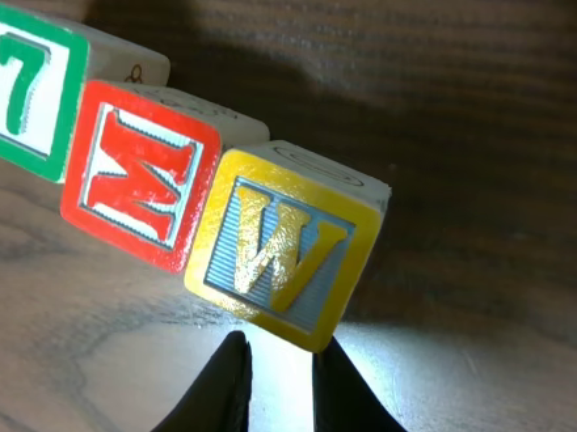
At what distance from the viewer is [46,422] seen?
144 millimetres

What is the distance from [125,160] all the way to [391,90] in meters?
0.06

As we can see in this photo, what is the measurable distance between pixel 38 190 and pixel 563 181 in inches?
5.36

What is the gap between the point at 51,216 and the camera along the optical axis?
0.12 metres

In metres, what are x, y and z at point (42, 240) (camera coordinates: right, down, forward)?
(-0.076, 0.007, 0.128)

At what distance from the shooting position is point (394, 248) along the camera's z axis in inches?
3.97

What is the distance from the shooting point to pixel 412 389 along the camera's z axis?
0.11m

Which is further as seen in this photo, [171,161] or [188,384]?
[188,384]

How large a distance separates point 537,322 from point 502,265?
0.01 m

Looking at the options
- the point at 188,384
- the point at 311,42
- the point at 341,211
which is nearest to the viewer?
the point at 341,211

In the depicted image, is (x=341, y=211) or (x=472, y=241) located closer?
(x=341, y=211)

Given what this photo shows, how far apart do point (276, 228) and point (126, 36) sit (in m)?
0.07

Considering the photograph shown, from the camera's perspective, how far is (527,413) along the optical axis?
0.331 ft

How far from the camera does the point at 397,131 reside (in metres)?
0.10

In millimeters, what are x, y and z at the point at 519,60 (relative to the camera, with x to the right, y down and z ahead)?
(46, -31, 86)

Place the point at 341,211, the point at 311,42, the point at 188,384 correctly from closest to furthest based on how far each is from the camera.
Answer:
the point at 341,211 < the point at 311,42 < the point at 188,384

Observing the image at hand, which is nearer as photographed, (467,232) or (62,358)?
(467,232)

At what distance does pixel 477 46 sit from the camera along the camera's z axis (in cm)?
8.8

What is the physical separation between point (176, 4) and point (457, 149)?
0.244 feet

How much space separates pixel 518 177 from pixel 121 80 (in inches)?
3.40

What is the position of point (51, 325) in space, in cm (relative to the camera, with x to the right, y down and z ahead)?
(-7.6, 3.5, 13.4)

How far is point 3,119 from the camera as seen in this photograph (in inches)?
3.35

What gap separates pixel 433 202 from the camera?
0.316 ft
